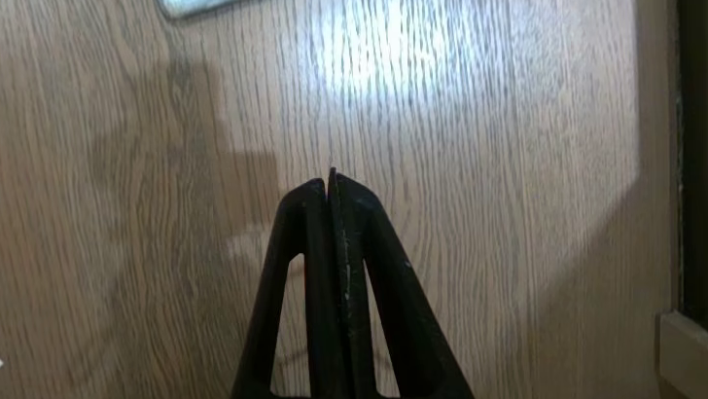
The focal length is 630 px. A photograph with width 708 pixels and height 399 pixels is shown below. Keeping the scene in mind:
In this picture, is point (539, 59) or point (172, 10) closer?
point (172, 10)

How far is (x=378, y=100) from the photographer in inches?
20.16

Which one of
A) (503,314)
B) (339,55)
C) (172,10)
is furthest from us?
(503,314)

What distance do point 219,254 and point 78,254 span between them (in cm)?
12.2

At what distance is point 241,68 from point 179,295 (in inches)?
7.83

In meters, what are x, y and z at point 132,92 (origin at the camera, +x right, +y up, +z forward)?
(-0.180, 0.087, 0.490)

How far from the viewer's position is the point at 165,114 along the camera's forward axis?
0.496 m

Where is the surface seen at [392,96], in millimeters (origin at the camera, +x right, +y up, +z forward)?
(28, 83, 513)

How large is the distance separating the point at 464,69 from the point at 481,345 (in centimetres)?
23.7

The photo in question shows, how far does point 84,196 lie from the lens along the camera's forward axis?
0.501 metres

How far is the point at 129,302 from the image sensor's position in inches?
20.54

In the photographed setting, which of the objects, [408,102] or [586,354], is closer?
[408,102]

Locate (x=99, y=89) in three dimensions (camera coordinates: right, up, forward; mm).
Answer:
(-206, 90, 486)

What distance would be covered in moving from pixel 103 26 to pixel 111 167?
4.43 inches

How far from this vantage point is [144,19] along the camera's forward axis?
48.1cm

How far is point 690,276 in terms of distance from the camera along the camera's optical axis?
549mm

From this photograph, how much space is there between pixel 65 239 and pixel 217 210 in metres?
0.133

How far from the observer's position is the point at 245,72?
49.7cm

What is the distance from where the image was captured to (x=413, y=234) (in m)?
0.533

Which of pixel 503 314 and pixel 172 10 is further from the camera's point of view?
pixel 503 314

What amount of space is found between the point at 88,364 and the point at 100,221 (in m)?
0.133

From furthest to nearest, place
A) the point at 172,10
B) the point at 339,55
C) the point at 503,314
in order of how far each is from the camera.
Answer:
the point at 503,314, the point at 339,55, the point at 172,10

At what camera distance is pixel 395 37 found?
19.87 inches
